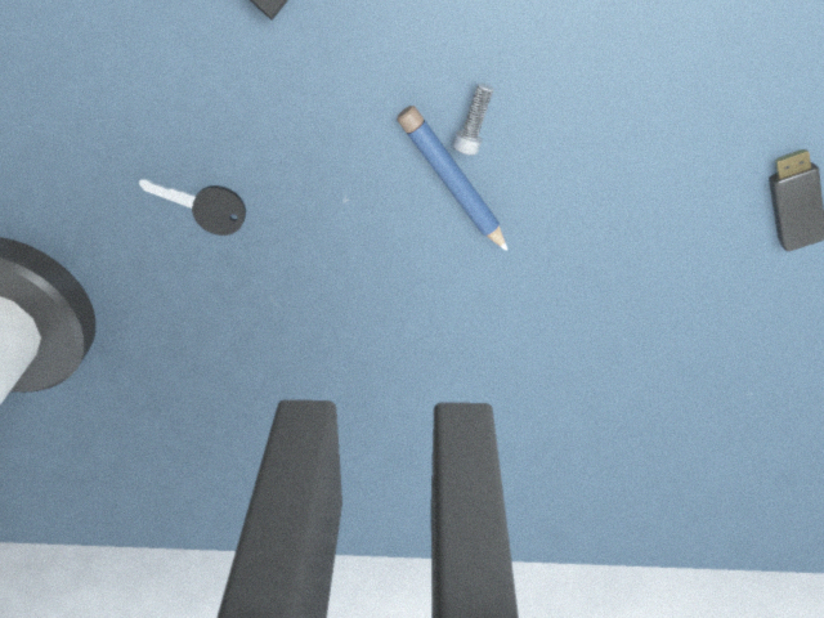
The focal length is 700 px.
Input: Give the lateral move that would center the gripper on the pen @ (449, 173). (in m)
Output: 0.017 m right
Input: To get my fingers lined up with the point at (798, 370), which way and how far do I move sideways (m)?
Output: 0.220 m right
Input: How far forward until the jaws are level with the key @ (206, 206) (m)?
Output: 0.233 m
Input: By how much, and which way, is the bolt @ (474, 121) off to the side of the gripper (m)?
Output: 0.028 m right
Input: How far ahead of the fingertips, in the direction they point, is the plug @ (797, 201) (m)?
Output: 0.229 m
